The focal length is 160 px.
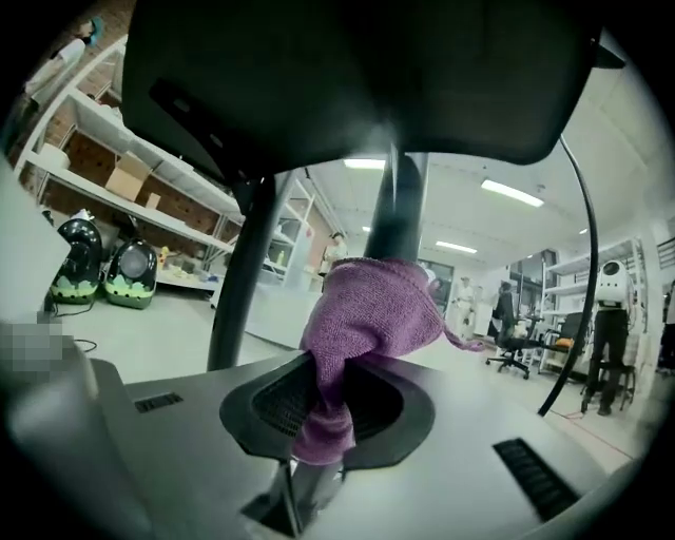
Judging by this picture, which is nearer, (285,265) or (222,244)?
(222,244)

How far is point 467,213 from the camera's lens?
2826 mm

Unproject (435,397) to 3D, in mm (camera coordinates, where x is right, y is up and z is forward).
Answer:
(41, -51, 48)

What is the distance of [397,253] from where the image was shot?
12.8 centimetres

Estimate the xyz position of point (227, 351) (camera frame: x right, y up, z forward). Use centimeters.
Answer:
(-16.2, -12.2, 20.0)

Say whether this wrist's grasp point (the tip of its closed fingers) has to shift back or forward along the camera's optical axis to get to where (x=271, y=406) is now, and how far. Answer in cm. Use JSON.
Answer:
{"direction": "back", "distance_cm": 4.8}

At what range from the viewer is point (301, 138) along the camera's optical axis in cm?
14.4

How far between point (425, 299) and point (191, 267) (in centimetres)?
218.4

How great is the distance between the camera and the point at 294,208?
2.54m

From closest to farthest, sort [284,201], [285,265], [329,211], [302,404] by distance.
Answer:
[302,404], [284,201], [285,265], [329,211]

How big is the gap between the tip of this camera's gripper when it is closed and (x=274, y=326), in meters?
0.98

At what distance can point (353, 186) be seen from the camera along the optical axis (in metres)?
3.34

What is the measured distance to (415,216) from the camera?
0.429 ft

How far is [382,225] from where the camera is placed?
0.439 feet

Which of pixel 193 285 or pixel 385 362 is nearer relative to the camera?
pixel 385 362

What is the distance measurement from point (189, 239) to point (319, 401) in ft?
7.42

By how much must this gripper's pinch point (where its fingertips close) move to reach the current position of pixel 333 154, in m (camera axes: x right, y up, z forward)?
(0.006, 0.185, 0.051)

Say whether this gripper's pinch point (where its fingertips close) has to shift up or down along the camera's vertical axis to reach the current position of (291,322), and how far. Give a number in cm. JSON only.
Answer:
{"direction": "down", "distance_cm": 26.3}

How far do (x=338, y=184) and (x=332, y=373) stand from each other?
392.9cm

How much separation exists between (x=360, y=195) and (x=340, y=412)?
13.435 feet

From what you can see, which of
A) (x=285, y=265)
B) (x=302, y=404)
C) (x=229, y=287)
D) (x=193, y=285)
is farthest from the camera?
(x=285, y=265)

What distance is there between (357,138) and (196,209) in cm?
221.9

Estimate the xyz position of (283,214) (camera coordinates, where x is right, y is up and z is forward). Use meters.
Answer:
(-0.844, 0.931, 2.475)

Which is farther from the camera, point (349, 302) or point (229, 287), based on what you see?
point (229, 287)

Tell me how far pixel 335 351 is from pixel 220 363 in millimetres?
223

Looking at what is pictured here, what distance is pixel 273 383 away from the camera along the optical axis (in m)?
0.06

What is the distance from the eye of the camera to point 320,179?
3.41 m
